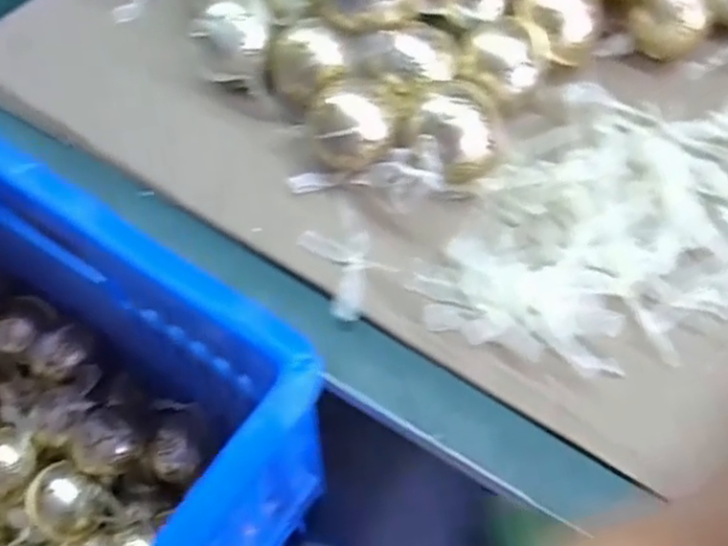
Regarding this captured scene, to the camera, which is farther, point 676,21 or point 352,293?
point 676,21

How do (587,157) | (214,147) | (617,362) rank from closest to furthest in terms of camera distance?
(617,362) → (587,157) → (214,147)

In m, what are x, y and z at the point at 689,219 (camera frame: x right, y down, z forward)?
(0.183, -0.030, 0.399)

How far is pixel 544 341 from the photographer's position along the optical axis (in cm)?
36.4

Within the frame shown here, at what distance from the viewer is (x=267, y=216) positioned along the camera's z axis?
17.05 inches

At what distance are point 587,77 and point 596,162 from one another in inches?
3.65

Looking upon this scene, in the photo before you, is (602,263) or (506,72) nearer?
(602,263)

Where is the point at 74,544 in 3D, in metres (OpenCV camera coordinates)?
(-0.232, 0.218, 0.570)

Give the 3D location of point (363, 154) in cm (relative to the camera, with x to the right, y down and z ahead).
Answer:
(0.0, -6.8, 40.7)

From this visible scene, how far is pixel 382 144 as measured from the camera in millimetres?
410

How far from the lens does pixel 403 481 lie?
0.518 meters

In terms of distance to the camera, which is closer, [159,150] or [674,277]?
[674,277]

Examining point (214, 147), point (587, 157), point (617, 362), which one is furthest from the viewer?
point (214, 147)

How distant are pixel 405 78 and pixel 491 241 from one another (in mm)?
116

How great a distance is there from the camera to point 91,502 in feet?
1.868

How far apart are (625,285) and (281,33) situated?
255 millimetres

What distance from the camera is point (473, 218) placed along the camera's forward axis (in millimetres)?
416

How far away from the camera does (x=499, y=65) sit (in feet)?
1.409

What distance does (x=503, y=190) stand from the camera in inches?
16.64

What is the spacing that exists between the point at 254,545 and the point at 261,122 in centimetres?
26.7

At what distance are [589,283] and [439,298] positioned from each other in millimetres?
81

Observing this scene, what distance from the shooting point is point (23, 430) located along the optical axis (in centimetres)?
58.9

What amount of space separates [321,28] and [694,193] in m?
0.242
